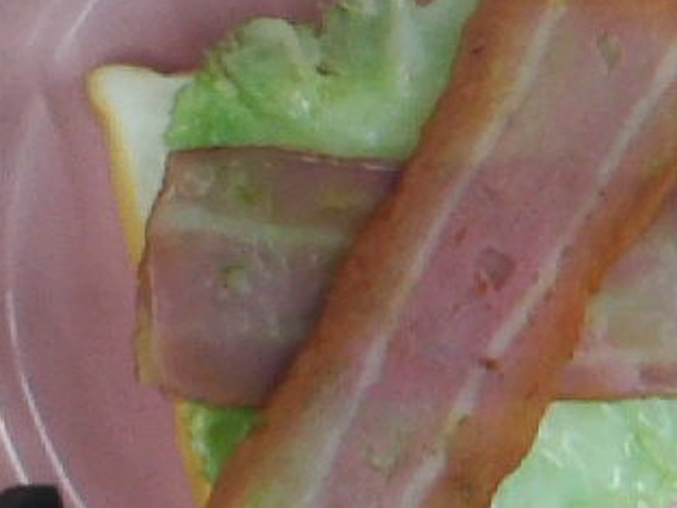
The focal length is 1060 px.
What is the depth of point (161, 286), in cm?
17.5
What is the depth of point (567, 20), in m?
0.185
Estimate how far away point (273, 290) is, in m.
0.177
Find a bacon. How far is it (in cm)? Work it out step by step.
Position in the image: (593, 74)
Opposite edges: (353, 244), (566, 360)
Apparent size = sqrt((566 - 353)^2 + (360 - 244)^2) = 243 px
Physical size ≈ 4.4 cm
Depth = focal length * physical size / apparent size = 1060 * 4.4 / 243 = 19.2 cm
